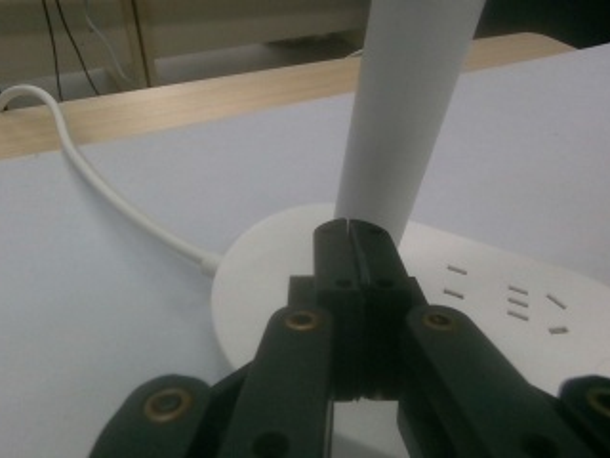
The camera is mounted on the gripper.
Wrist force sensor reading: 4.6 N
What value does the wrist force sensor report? 4.6 N
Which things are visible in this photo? The photo shows a dark gripper, a white base with socket slots and an upright column, a white cord, and a pale surface with a wooden edge.
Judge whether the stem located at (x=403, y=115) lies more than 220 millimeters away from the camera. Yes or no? no
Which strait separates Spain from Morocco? The Strait of Gibraltar separates Spain from Morocco.
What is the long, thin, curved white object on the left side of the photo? It is a white power cord.
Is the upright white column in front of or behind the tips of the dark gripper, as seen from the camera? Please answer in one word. Behind.
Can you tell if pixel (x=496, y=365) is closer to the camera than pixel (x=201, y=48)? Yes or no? yes
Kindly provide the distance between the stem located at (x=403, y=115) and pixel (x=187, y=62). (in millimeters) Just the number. 1487
